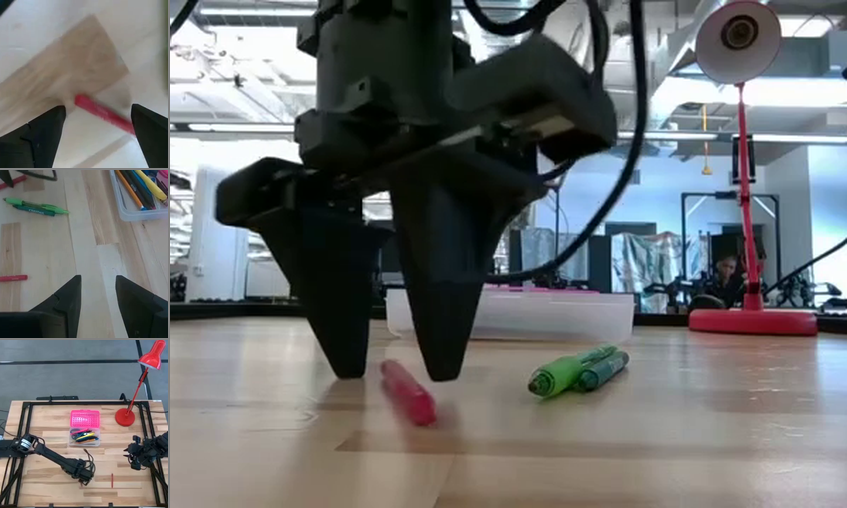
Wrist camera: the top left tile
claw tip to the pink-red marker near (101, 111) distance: 0.6 cm
